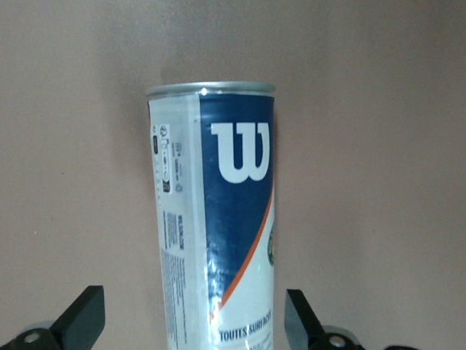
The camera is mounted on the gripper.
**Question:** In which lateral direction, left or right, does the can sit relative to the gripper?
**Answer:** right

**Question:** In the wrist cam, what up/down offset separates the end effector's pointing axis from the can?
**Answer:** up 4.3cm

